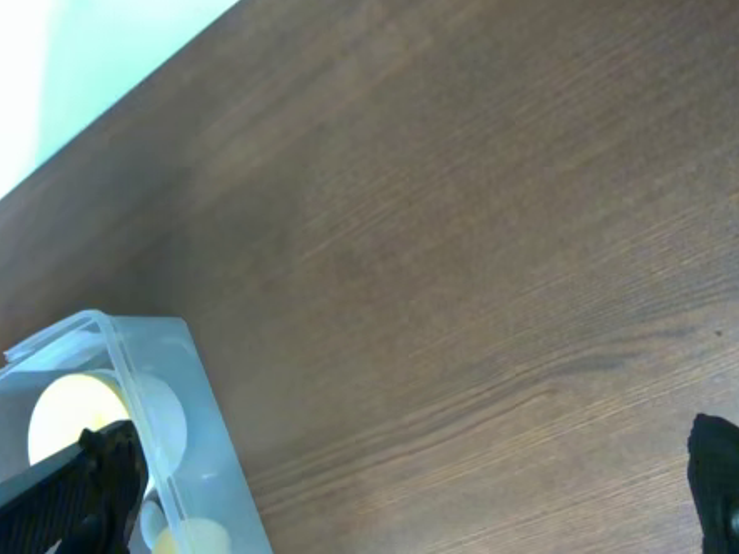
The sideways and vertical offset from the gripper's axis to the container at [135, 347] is 21 centimeters left and 17 centimeters down.
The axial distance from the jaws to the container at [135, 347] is 27 centimeters.
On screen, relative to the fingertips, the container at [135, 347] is higher.
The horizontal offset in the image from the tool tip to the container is 21 centimeters left.
